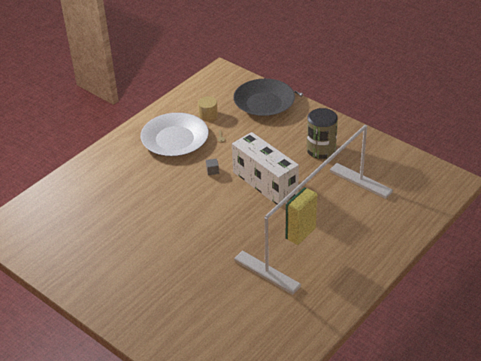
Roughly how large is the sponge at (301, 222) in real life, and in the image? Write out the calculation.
Actual span ≈ 11.5 cm
Edge pixels: (301, 190), (301, 242)
Span in the image = 242 - 190 = 52 px
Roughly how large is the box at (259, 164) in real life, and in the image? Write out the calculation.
Actual span ≈ 18.2 cm
Edge pixels: (232, 144), (293, 189)
Span in the image = √((293 - 232)² + (189 - 144)²) = 76 px
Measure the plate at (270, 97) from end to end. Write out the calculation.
Actual span ≈ 16.5 cm
Edge pixels: (233, 97), (294, 97)
Span in the image = 294 - 233 = 61 px
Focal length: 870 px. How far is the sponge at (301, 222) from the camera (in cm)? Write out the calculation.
Depth = focal length × actual span / span in the image = 870 × 11.5 / 52 = 192.4 cm
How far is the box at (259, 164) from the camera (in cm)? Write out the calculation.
Depth = focal length × actual span / span in the image = 870 × 18.2 / 76 = 208.3 cm
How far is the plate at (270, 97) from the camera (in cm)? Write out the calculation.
Depth = focal length × actual span / span in the image = 870 × 16.5 / 61 = 235.3 cm
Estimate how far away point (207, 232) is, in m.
1.981
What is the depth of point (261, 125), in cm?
226.6
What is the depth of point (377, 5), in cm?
414.1
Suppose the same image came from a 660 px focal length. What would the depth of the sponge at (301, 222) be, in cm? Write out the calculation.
Depth = focal length × actual span / span in the image = 660 × 11.5 / 52 = 146.0 cm
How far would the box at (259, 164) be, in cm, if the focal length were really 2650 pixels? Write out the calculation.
Depth = focal length × actual span / span in the image = 2650 × 18.2 / 76 = 634.6 cm
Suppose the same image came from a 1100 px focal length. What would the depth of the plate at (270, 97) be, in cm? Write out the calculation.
Depth = focal length × actual span / span in the image = 1100 × 16.5 / 61 = 297.5 cm
